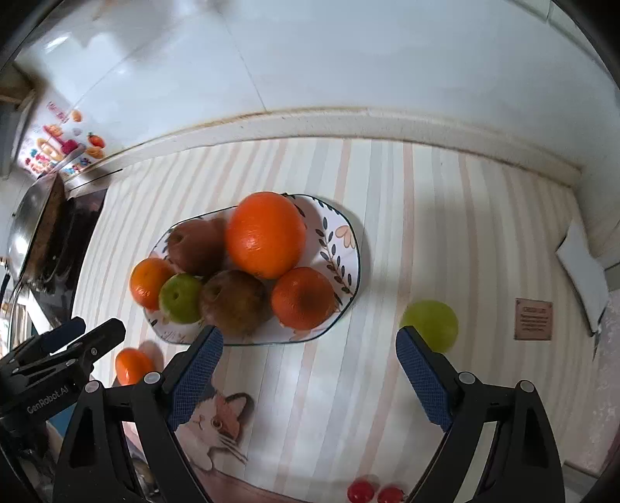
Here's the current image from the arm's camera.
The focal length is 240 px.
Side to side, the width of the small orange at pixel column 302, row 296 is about 5 centimetres.
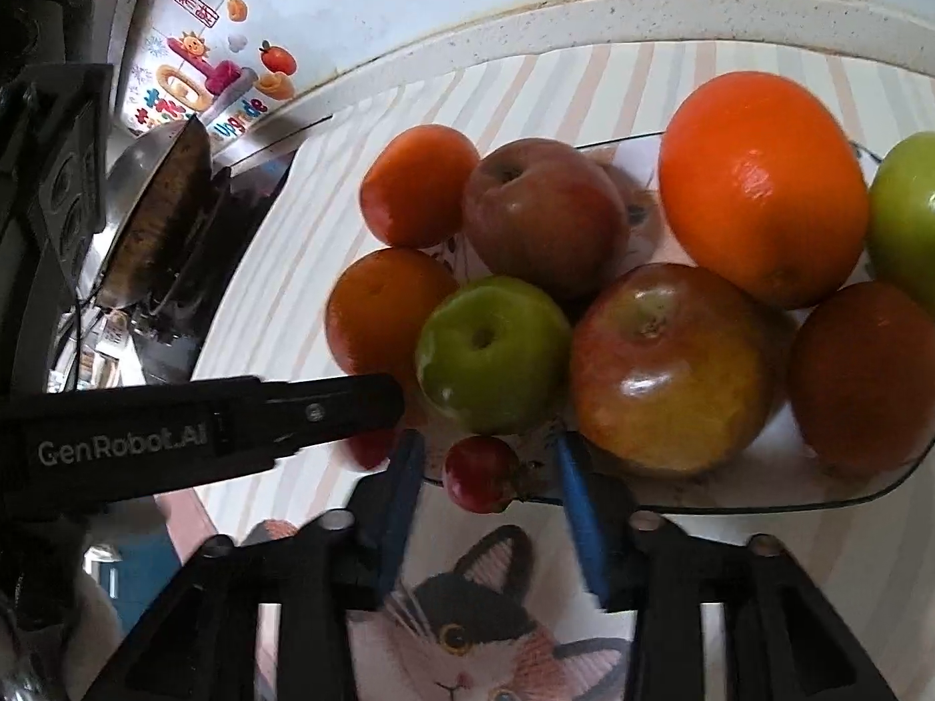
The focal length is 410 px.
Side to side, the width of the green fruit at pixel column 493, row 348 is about 5 centimetres.
